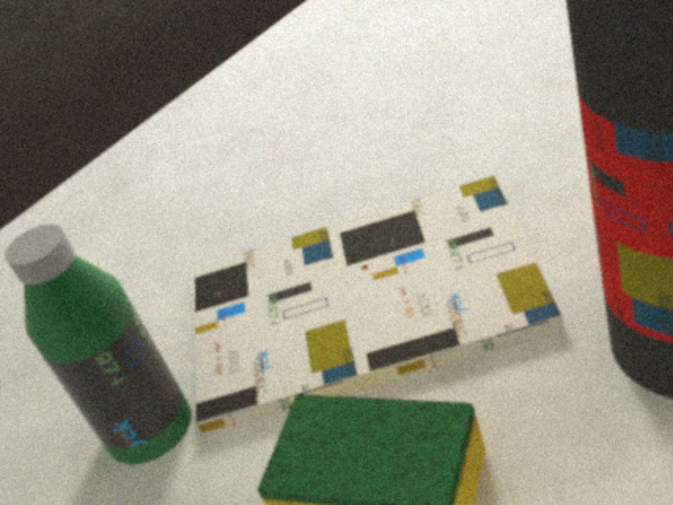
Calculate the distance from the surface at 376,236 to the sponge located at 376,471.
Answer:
203 millimeters
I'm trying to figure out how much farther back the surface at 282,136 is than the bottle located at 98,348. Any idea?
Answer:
280 millimeters
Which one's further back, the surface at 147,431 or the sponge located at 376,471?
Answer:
The surface at 147,431
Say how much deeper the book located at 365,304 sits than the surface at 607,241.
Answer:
129 millimeters
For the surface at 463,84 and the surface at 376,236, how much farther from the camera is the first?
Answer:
133 millimeters
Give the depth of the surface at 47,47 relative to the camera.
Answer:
888 millimeters
